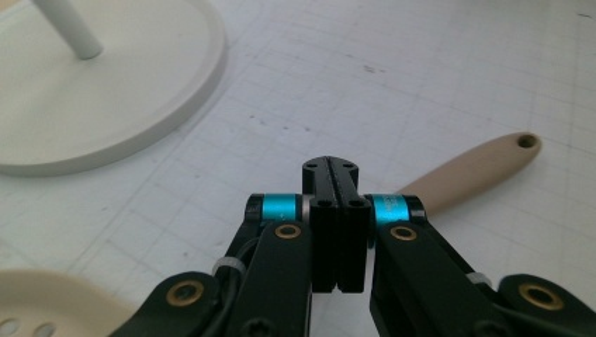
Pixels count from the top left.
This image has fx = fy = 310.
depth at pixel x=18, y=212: 17.2 centimeters.
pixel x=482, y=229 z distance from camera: 16.1 centimeters.
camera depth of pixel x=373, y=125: 20.1 centimeters.
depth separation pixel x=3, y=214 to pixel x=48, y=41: 6.8 centimeters.
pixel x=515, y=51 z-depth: 23.7 centimeters.
